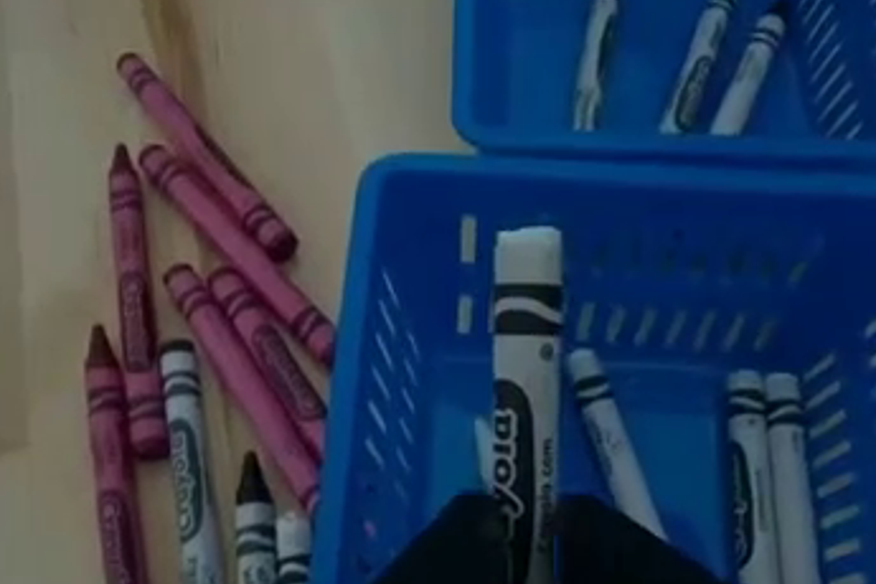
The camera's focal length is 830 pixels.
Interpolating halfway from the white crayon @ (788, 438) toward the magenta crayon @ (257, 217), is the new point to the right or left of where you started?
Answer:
left
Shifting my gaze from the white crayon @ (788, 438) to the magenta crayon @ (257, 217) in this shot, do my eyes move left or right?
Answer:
left
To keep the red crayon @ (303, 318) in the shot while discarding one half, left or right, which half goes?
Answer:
right
